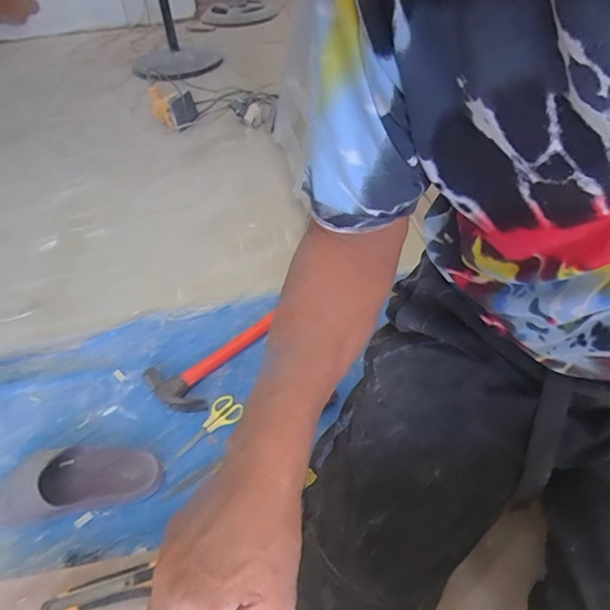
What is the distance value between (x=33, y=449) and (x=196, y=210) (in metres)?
0.687

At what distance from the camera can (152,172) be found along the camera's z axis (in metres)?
1.330

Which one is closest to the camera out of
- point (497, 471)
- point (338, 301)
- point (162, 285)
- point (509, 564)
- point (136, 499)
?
point (338, 301)

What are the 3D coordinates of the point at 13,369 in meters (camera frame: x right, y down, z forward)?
(-0.553, 0.121, 0.864)

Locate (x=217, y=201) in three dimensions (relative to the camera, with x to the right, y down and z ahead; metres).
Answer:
(-0.232, -0.275, 1.213)

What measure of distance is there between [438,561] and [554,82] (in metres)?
0.406

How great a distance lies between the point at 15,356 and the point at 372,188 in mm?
864

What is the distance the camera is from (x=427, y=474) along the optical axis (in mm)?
426

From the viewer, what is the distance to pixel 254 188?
3.995ft

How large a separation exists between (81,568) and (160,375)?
12.05 inches

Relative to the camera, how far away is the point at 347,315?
0.342 m

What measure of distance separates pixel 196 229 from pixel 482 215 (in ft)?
2.933

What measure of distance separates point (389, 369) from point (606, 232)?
0.777ft

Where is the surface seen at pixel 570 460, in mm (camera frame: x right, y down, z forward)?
(248, 146, 426)

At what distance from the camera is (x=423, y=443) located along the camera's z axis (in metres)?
0.427

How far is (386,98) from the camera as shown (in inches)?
9.20

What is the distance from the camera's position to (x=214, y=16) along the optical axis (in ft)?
7.324

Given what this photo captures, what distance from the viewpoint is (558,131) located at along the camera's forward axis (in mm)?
212

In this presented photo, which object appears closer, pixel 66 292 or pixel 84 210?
pixel 66 292

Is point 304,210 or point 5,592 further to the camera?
point 304,210

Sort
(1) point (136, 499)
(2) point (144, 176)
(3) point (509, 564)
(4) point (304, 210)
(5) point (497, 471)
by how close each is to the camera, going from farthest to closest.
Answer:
(2) point (144, 176), (4) point (304, 210), (1) point (136, 499), (3) point (509, 564), (5) point (497, 471)

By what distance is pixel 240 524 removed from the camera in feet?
0.892
